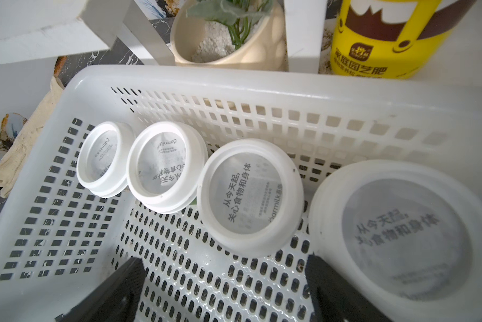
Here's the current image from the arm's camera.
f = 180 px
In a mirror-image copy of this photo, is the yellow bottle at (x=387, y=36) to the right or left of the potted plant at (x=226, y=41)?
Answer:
Left
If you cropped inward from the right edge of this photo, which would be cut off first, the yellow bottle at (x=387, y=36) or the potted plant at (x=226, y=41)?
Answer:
The yellow bottle
